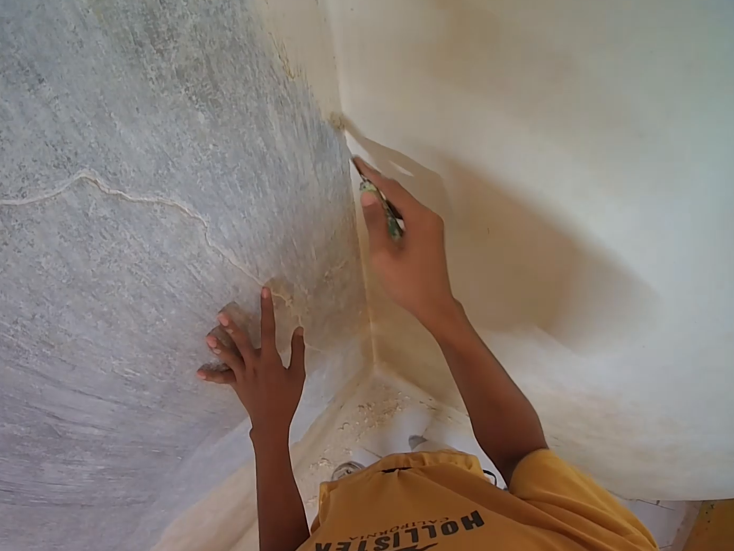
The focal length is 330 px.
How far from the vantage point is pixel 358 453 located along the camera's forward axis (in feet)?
4.61

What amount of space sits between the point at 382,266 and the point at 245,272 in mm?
147

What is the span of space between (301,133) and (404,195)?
116 millimetres

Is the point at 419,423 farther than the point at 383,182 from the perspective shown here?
Yes

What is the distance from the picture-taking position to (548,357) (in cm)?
51.7

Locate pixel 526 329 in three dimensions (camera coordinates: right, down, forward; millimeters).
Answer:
(263, 88, 484)

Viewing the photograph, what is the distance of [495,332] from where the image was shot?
0.56 meters

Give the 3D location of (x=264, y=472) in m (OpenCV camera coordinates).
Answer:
(-0.134, 0.267, 0.366)

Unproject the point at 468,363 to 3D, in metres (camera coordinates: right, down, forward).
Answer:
(0.101, 0.088, 0.306)

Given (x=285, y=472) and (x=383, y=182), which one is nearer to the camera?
(x=383, y=182)

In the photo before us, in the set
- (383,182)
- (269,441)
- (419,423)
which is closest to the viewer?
(383,182)

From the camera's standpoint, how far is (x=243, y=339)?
35.6cm

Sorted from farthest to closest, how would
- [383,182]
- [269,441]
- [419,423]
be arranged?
[419,423] → [269,441] → [383,182]

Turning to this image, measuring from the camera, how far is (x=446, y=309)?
0.29 m

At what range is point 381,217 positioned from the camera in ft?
0.97

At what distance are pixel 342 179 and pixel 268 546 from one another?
1.735 feet

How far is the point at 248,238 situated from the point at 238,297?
73 mm

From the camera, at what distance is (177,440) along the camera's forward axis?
345mm

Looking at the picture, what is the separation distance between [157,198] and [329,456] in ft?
5.04

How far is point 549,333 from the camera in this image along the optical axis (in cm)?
45.2

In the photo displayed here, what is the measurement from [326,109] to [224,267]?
18.8 cm

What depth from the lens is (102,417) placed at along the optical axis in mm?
211
